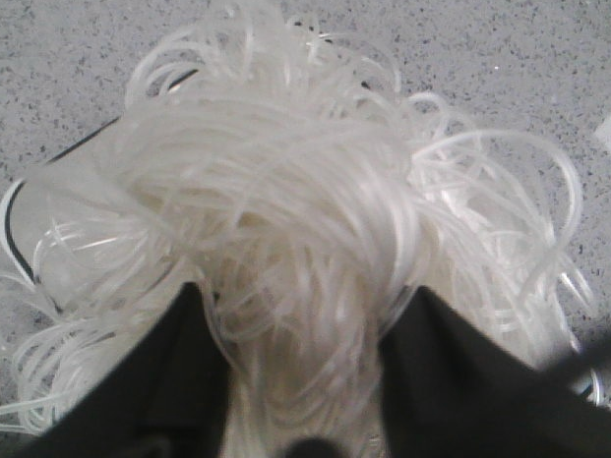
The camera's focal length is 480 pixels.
Give the depth of point (x=149, y=373) relative to the camera.
around 8.1 centimeters
Measure how far point (x=301, y=225) and point (x=209, y=200) are from each other.
around 2.7 centimeters
For this image, determine the depth of point (x=207, y=383).
around 9.4 centimeters
I'm checking: point (x=604, y=346) further than 9 centimeters from the camera?
yes
If I drew a straight line from point (x=207, y=383) to point (x=513, y=336), how long would it be?
around 13.9 centimeters
Tell me: point (x=13, y=322) or point (x=301, y=225), which is nearer the camera?
point (x=301, y=225)
What is the distance between point (x=13, y=322) and point (x=604, y=346), measured point to point?
around 24.8 centimeters
